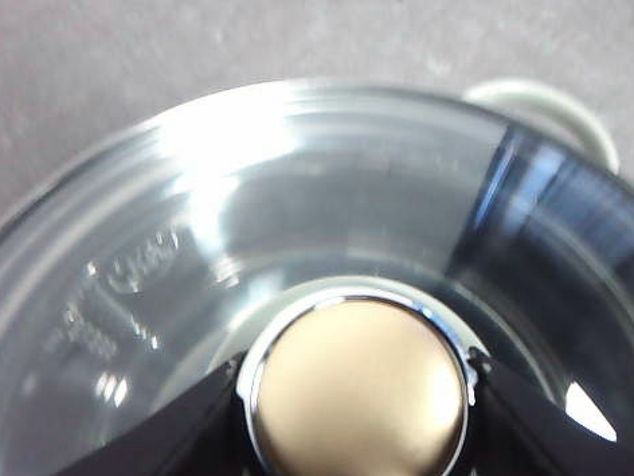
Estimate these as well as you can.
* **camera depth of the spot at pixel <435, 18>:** 40 cm.
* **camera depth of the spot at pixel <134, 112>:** 37 cm.
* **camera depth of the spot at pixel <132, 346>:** 21 cm.
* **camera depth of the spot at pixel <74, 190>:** 20 cm.
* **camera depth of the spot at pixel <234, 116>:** 21 cm.
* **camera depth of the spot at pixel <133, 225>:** 20 cm.
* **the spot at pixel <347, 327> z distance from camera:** 11 cm.
